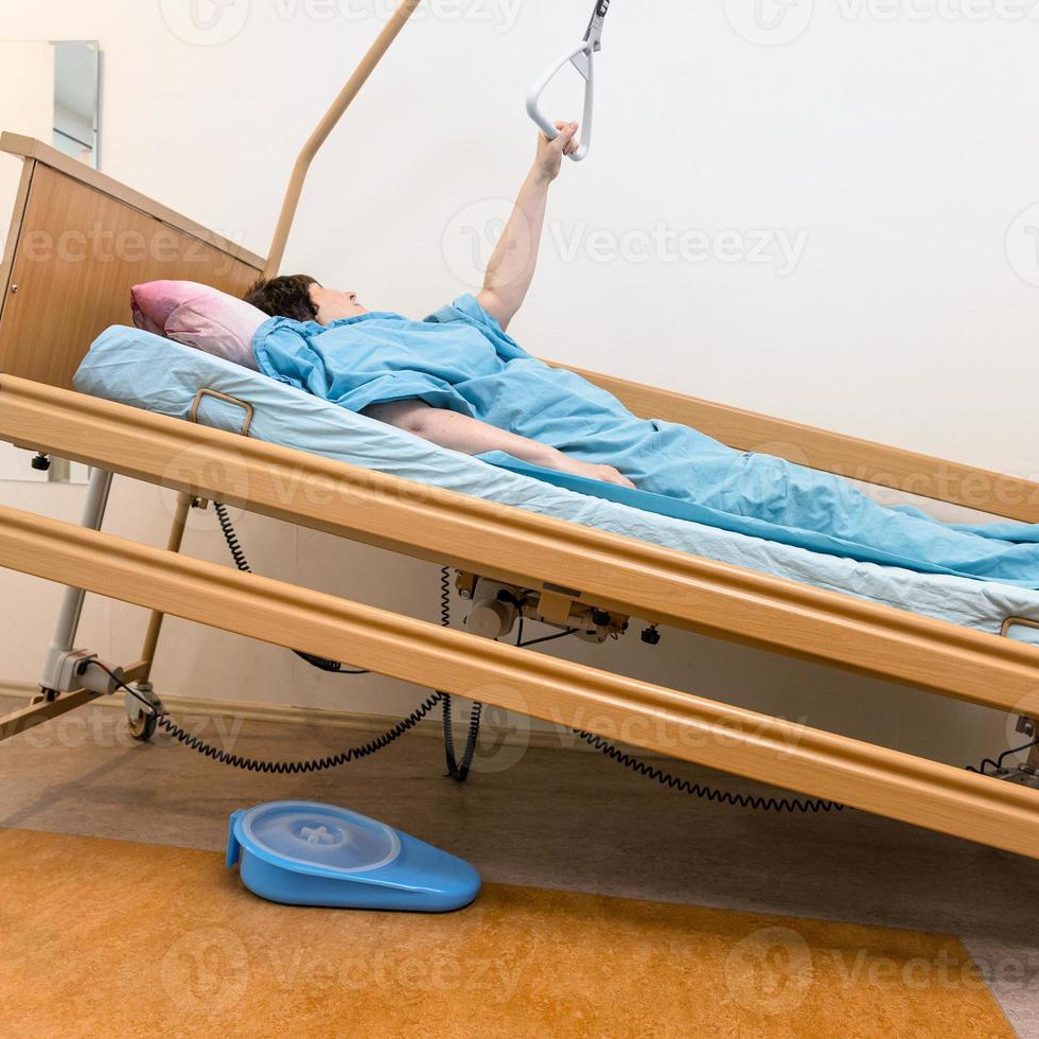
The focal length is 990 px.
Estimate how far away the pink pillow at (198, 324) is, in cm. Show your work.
Edge pixels: (130, 291), (254, 336)
Physical size ≈ 22.3 cm
Size in pixels = √((254 − 130)² + (336 − 291)²) = 132 px
Distance from the camera = focal length × physical size / size in pixels = 990 × 22.3 / 132 = 167.2 cm
